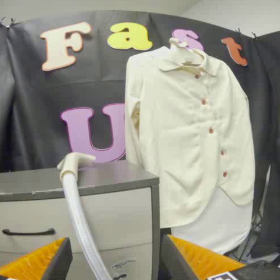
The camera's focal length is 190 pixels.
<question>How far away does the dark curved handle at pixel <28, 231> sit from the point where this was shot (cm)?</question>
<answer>About 30.7 centimeters.</answer>
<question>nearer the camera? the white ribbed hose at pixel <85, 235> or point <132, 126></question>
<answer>The white ribbed hose at pixel <85, 235> is the nearer one.</answer>
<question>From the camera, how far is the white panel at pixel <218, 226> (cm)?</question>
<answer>Around 59.7 centimeters.</answer>
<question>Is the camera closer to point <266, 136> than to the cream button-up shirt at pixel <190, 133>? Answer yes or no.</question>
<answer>no</answer>
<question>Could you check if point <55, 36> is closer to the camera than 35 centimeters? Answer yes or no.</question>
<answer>no</answer>
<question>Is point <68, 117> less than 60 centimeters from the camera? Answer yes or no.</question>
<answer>no</answer>
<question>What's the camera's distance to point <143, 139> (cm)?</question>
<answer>About 55.6 centimeters.</answer>
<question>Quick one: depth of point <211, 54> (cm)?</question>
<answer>It's about 103.4 centimeters away.</answer>
